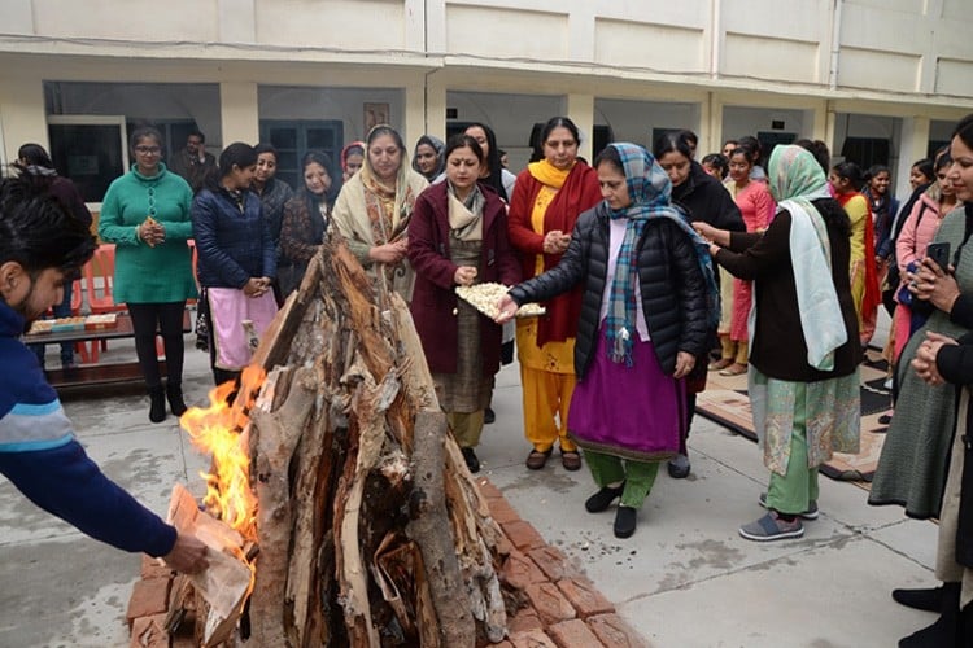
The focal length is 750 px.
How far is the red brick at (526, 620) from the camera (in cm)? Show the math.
Opposite edges: (508, 633), (543, 624)
Real size ≈ 13.7 cm
Size in pixels = sqrt((543 - 508)^2 + (633 - 624)^2) = 36 px
Depth = focal length * real size / size in pixels = 750 * 13.7 / 36 = 285.4 cm
